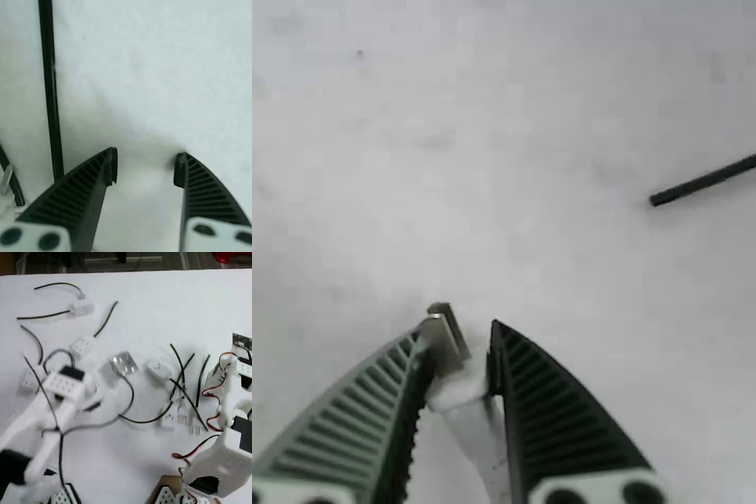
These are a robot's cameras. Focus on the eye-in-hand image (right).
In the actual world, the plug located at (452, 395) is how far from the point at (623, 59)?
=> ~9.9 centimeters
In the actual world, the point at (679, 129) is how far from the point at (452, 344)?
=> ~8.5 centimeters
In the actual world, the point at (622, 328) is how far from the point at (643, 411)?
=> ~2.9 centimeters
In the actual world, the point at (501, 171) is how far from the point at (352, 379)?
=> ~7.2 centimeters
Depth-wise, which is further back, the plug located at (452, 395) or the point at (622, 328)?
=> The point at (622, 328)
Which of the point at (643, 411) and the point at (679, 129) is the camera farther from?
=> The point at (643, 411)
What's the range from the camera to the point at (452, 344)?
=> ~11.8 centimeters
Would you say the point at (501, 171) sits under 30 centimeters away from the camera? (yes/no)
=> Yes
